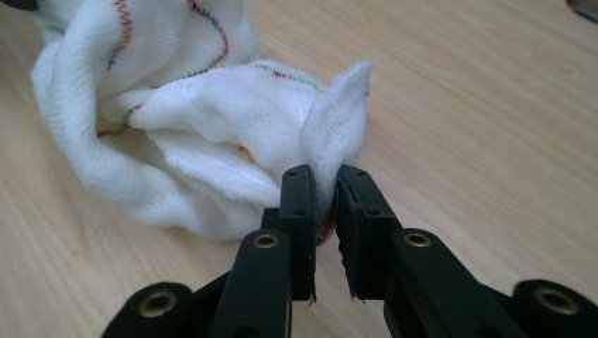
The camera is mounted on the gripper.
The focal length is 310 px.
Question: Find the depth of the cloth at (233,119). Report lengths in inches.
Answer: 4.6

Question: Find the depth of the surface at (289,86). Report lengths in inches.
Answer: 6.0

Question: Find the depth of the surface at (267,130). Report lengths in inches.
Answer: 4.9

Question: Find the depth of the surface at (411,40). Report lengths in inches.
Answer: 8.7

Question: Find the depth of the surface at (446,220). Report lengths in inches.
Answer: 6.1

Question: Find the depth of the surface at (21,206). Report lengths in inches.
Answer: 5.7

